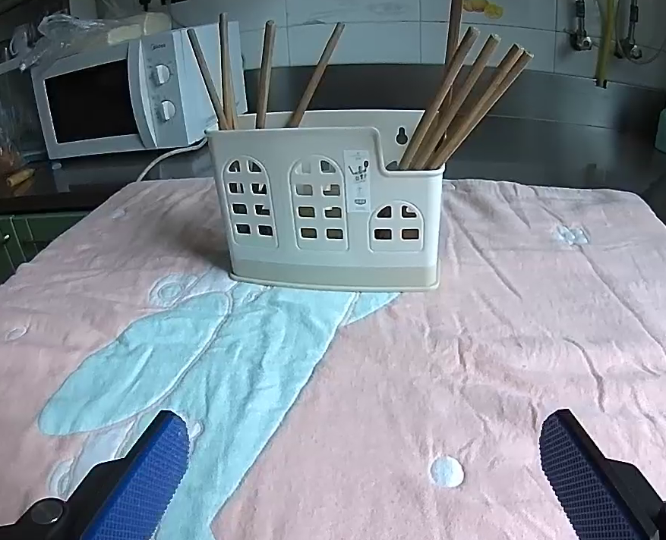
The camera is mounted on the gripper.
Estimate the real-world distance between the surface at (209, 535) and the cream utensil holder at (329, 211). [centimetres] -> about 25.6 cm
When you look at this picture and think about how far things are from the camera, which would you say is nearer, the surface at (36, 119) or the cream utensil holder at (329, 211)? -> the cream utensil holder at (329, 211)
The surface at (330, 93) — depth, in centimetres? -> about 112.2 cm
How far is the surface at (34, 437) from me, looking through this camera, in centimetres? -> about 27.6 cm
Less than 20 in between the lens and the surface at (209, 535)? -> yes
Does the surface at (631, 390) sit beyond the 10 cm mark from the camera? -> yes
